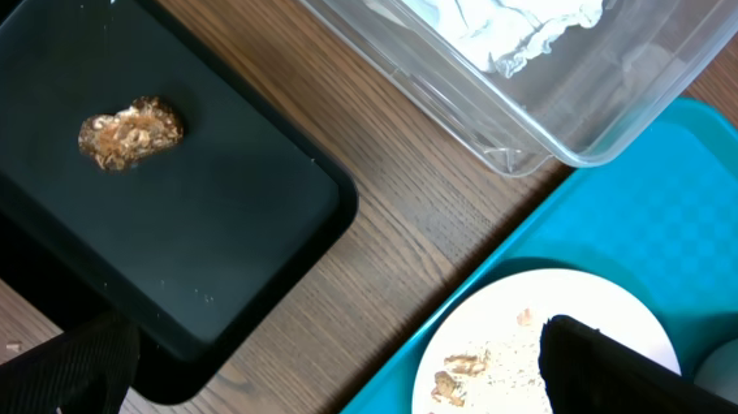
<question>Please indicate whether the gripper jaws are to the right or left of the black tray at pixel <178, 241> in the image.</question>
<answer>right</answer>
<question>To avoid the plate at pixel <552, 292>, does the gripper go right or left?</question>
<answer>left</answer>
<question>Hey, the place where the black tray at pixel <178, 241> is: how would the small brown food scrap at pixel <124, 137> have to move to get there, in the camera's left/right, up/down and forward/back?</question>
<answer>right by 0.024 m, down by 0.070 m, forward by 0.028 m</answer>
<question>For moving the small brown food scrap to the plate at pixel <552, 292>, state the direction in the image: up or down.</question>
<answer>down</answer>
